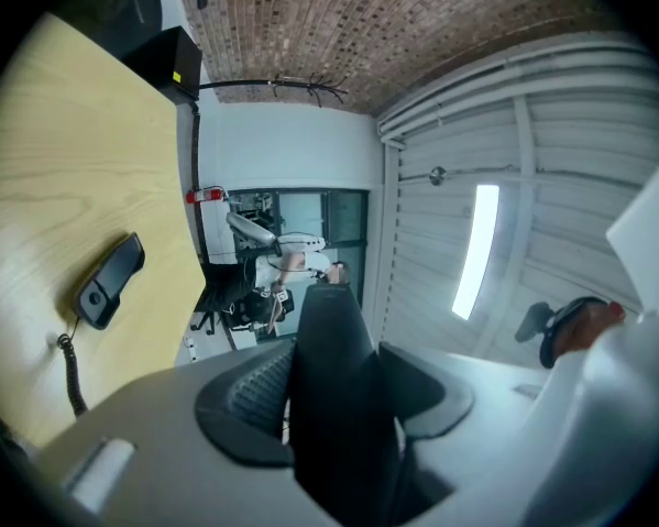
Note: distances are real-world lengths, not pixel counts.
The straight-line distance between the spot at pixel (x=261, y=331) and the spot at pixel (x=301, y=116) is 3.421 meters.
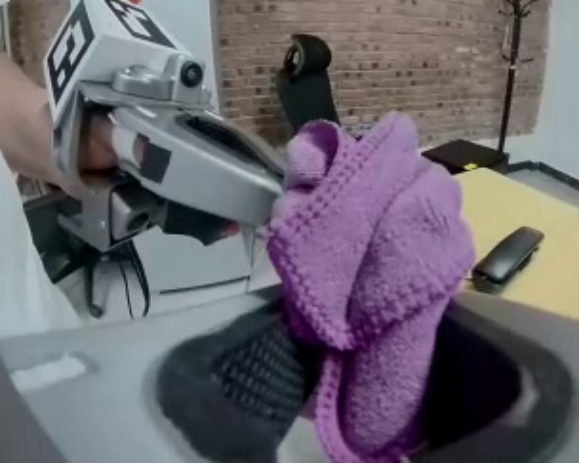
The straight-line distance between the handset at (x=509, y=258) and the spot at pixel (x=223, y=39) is 1.598 meters.
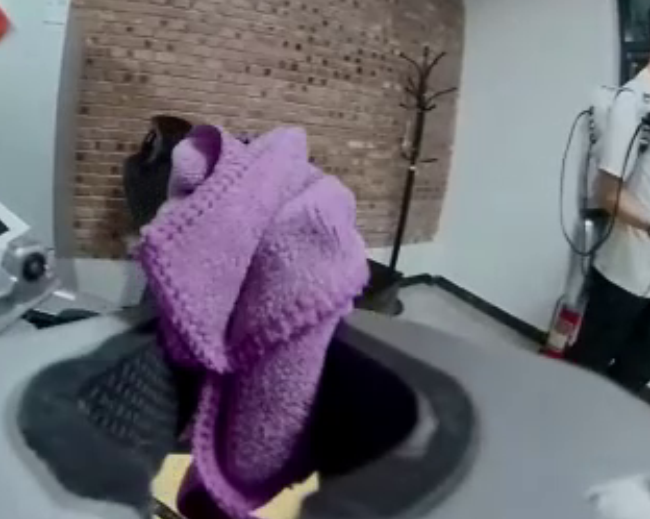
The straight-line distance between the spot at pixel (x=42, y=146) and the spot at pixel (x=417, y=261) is 2.570 meters.
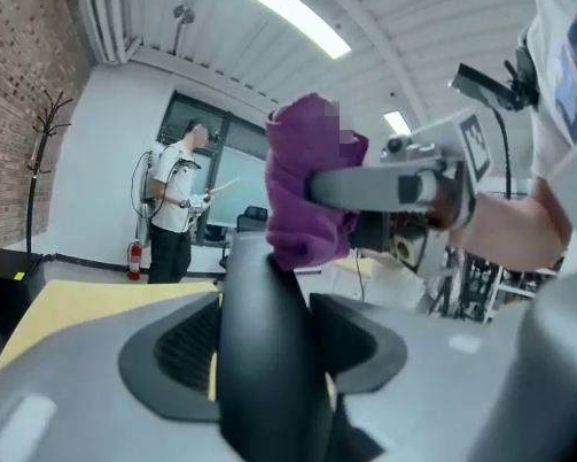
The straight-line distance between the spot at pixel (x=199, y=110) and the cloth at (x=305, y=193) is 2.907 meters.
